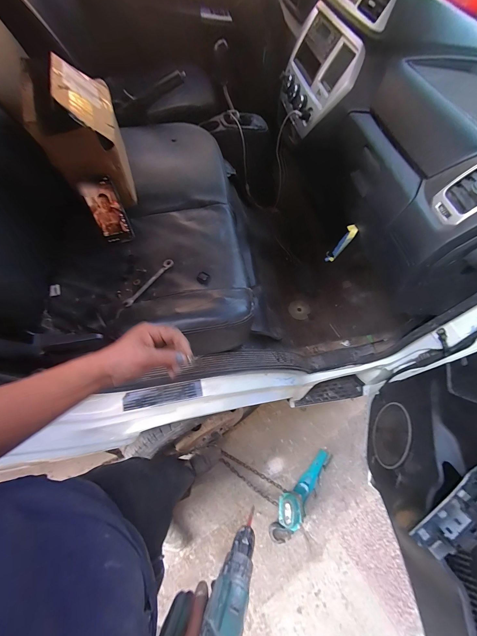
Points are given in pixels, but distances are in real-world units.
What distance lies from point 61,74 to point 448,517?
116.3 cm

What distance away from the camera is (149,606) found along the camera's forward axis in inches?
12.95

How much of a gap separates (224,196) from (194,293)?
1.128 feet

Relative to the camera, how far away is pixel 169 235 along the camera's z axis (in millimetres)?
719

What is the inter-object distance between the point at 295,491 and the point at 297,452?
174 mm

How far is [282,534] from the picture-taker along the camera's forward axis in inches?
42.46

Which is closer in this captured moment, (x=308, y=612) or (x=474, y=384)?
(x=474, y=384)

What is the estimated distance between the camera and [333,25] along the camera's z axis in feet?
2.340

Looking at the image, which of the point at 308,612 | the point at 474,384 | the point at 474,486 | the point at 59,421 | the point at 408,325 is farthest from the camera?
the point at 308,612

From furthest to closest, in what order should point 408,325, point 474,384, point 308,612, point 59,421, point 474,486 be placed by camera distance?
point 308,612
point 408,325
point 59,421
point 474,384
point 474,486

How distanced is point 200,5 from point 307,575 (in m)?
2.328

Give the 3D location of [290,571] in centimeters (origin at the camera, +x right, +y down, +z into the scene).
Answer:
(21.3, 105.1, 103.8)

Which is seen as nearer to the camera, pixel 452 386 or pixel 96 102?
pixel 452 386

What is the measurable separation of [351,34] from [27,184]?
84.7 cm

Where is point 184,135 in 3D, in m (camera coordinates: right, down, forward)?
(-0.187, -0.634, 0.911)

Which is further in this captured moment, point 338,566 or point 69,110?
point 338,566

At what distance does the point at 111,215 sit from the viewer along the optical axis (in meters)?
0.669

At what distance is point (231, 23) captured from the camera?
114.0 centimetres

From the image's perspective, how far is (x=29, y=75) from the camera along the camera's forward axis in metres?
0.589

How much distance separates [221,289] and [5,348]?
0.428 meters

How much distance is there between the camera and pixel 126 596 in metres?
0.271

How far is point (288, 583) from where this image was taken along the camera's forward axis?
40.07 inches

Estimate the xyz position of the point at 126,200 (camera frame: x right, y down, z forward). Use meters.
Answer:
(-0.302, -0.316, 0.702)
